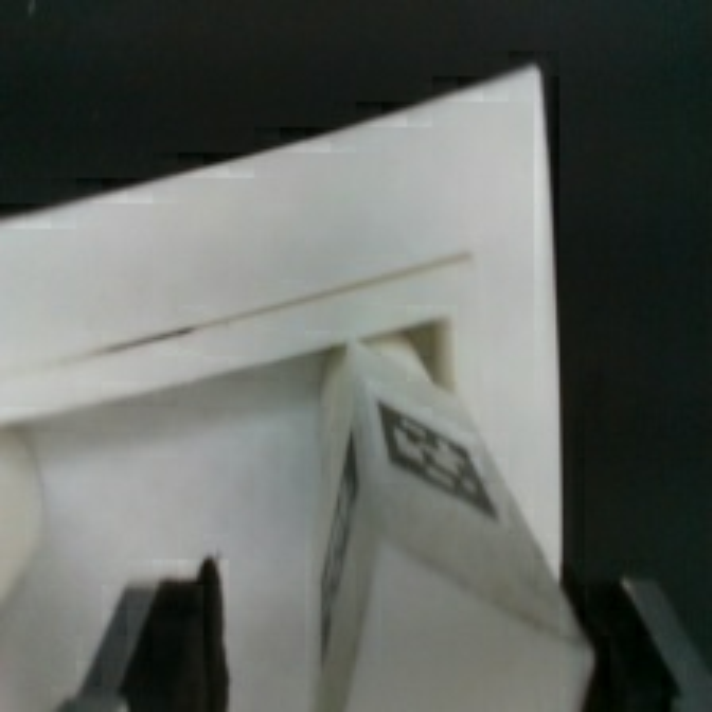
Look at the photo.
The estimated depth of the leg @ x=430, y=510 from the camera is 8 centimetres.
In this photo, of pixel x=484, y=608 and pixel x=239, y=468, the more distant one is pixel x=239, y=468.
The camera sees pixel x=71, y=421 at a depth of 15 centimetres.
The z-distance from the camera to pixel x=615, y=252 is 16 centimetres.
